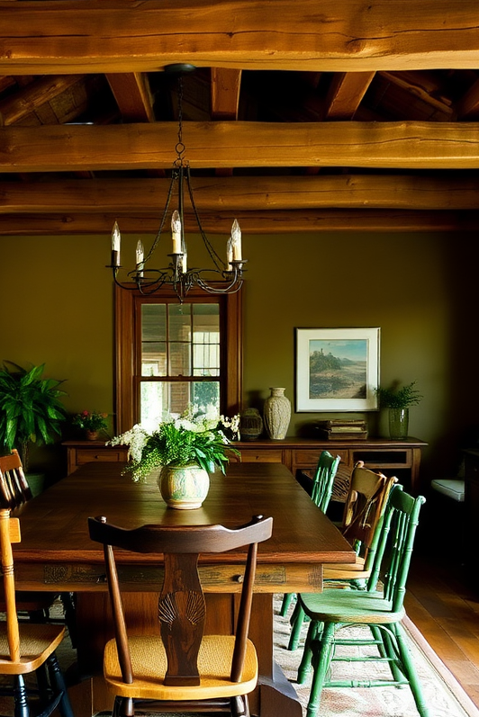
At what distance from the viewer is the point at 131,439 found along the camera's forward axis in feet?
11.1

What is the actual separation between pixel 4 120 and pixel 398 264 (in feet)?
11.2

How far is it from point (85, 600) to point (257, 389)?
13.7ft

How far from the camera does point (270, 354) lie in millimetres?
7226

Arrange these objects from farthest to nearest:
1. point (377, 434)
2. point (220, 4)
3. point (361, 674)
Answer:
1. point (377, 434)
2. point (361, 674)
3. point (220, 4)

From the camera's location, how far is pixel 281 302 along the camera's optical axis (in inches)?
285

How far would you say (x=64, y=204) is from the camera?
590cm

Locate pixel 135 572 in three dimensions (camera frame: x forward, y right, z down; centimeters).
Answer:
(292, -37, 77)

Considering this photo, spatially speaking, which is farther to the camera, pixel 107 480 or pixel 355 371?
pixel 355 371

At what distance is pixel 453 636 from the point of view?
4.46 meters

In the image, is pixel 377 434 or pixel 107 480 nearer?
pixel 107 480

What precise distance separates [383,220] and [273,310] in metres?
1.15

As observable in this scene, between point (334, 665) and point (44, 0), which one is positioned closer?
point (44, 0)

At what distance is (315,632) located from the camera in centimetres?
332

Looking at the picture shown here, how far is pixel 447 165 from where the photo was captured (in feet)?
16.0

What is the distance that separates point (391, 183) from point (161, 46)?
10.4ft

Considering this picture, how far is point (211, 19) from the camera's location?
3.21 metres

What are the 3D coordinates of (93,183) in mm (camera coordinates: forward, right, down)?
(5931, -1041, -1236)

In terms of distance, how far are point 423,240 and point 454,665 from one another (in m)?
4.12

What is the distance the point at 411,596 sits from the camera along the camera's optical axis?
532cm

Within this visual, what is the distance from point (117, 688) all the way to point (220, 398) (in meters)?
4.90

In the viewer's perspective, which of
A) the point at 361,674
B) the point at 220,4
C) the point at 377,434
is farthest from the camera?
the point at 377,434

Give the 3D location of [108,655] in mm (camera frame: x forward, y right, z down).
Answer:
(2551, -413, 941)
